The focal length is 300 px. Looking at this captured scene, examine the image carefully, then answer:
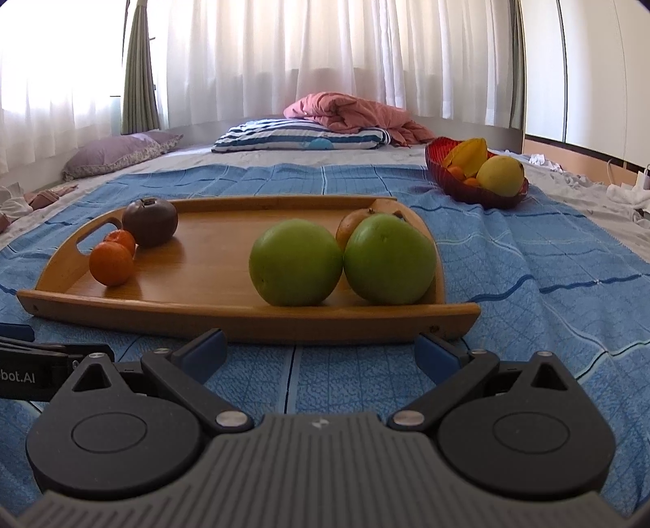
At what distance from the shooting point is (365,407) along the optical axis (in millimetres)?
137

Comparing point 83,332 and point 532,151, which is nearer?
point 83,332

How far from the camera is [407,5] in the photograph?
1.243 meters

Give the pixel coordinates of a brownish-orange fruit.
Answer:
(354, 226)

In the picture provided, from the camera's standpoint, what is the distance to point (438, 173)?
0.505m

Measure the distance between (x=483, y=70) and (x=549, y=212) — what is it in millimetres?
1559

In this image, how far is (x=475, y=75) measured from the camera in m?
1.409

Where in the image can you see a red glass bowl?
(459, 189)

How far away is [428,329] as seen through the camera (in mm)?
175

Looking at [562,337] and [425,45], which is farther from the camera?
[425,45]

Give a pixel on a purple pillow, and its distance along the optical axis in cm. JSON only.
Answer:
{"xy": [118, 152], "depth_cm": 110.8}

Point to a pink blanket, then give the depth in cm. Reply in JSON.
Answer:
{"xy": [349, 112], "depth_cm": 110.1}

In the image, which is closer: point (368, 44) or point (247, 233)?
point (247, 233)

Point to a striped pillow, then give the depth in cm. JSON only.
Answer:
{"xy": [301, 138], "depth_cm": 111.4}

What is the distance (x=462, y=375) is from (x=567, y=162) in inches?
60.94

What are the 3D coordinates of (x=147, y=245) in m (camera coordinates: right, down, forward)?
(-0.188, -0.014, 0.290)

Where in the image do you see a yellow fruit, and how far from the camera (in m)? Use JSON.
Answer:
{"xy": [500, 177], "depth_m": 0.438}

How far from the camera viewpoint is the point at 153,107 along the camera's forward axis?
145.0cm

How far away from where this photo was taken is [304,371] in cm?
16.3

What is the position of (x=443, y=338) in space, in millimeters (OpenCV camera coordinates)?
(78, 51, 179)

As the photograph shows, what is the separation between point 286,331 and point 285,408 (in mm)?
49

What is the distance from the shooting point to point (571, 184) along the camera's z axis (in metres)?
0.700

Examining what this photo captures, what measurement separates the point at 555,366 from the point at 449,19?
2006mm
